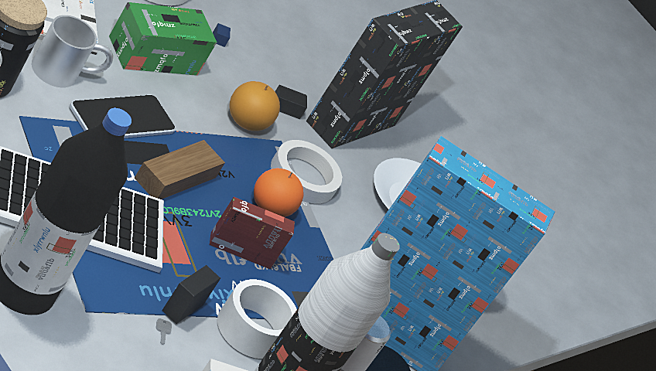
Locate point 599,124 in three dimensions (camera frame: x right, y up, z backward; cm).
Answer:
(46.1, 10.3, -350.7)

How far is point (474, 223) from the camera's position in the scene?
2684 millimetres

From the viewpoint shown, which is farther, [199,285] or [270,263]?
[270,263]

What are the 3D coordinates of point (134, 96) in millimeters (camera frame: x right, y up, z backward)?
(-275, 127, -2952)

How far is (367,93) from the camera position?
9.948 feet

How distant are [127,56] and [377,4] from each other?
598 millimetres

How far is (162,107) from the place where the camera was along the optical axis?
9.719 feet

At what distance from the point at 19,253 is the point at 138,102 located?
1.596 ft

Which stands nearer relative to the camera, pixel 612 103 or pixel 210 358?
pixel 210 358

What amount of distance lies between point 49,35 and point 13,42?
0.125m

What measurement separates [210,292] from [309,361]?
208 millimetres

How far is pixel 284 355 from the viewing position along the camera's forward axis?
8.467 ft

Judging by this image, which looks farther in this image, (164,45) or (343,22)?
(343,22)

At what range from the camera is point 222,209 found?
2881 millimetres

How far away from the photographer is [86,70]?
115.14 inches

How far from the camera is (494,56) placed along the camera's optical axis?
3.500 metres

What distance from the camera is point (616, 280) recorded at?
3.211 m
